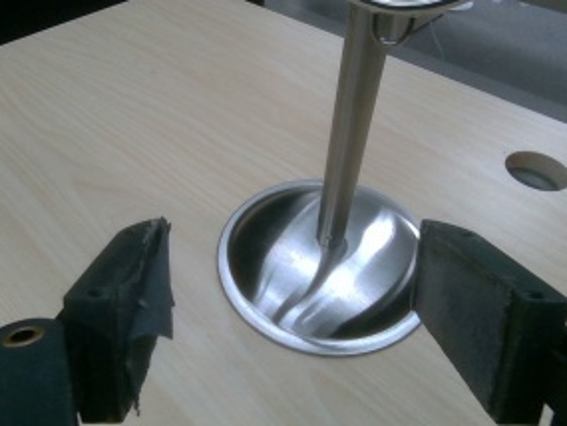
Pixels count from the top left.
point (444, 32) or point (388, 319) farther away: Point (444, 32)
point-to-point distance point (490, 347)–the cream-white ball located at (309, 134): Can't see any cream-white ball
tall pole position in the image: (349, 120)
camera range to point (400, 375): 0.25 m
